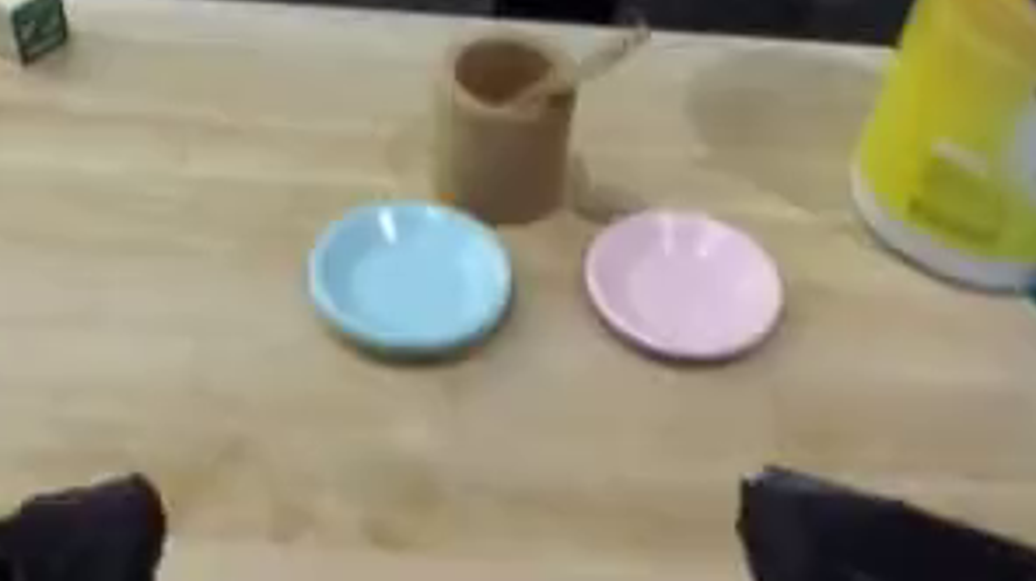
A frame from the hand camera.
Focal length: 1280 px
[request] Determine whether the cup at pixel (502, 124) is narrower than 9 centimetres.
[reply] yep
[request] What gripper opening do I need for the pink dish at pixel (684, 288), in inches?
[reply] about 3.1 inches
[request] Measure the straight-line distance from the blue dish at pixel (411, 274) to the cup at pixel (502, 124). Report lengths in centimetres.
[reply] about 6.9 centimetres
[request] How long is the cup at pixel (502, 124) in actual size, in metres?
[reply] about 0.076 metres
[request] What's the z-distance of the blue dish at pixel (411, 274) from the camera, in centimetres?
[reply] about 50.8 centimetres
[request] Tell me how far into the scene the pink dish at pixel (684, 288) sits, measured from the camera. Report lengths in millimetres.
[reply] about 517 millimetres
